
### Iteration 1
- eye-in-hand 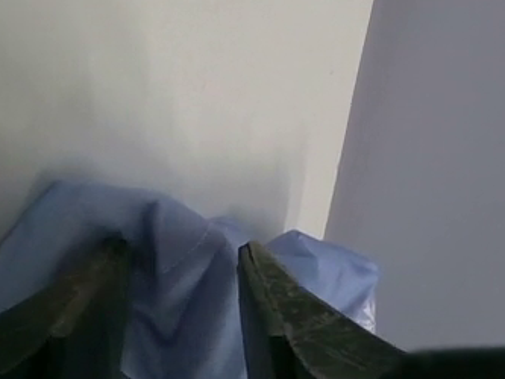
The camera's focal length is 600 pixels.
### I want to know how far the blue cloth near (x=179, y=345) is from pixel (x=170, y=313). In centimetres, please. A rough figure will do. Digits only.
1


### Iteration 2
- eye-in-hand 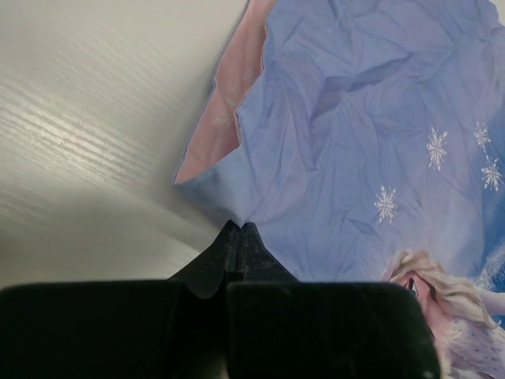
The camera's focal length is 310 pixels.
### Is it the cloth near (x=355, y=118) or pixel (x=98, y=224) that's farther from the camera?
cloth near (x=355, y=118)

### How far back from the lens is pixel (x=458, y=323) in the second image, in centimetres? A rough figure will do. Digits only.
32


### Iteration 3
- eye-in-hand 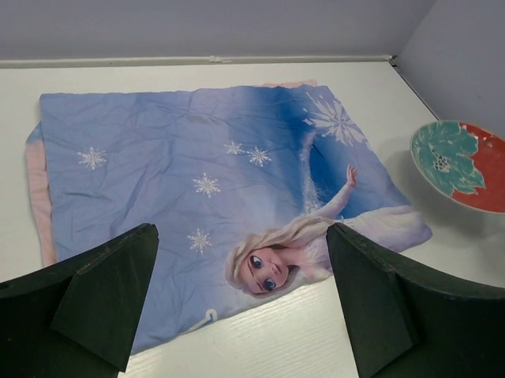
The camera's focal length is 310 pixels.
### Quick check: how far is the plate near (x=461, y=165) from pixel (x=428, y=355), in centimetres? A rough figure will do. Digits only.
62

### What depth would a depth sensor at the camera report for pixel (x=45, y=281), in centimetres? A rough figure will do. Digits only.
8


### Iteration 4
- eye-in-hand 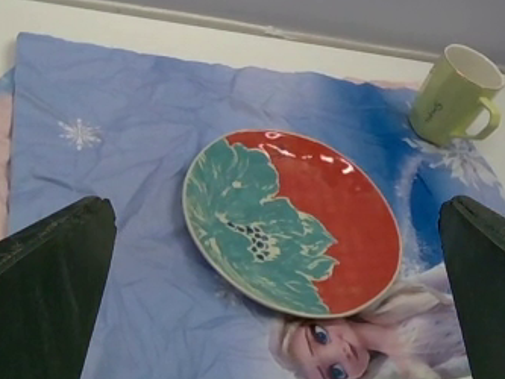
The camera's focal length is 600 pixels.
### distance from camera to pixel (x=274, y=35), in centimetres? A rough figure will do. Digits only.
80

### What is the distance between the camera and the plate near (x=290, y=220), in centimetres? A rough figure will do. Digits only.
57

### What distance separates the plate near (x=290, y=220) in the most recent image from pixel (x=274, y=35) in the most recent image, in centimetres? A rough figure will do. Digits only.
33

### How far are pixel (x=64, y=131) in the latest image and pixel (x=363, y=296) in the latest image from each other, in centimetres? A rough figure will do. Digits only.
31

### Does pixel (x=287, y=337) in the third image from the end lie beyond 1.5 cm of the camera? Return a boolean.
True

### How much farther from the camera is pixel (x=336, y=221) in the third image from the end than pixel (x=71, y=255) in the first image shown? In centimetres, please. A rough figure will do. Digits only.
9

